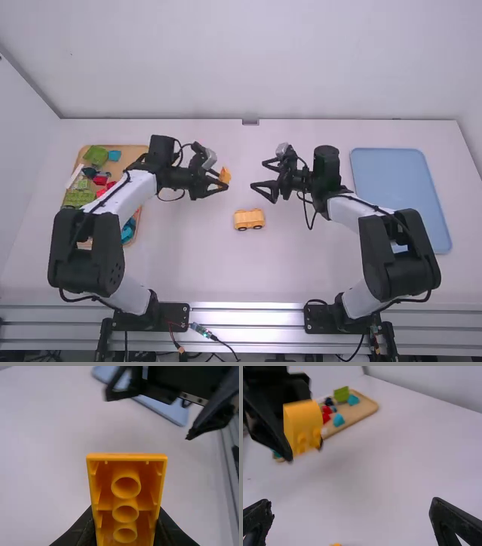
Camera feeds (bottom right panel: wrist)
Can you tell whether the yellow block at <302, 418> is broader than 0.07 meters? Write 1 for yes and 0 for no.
0
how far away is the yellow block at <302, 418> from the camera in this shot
~0.143 meters
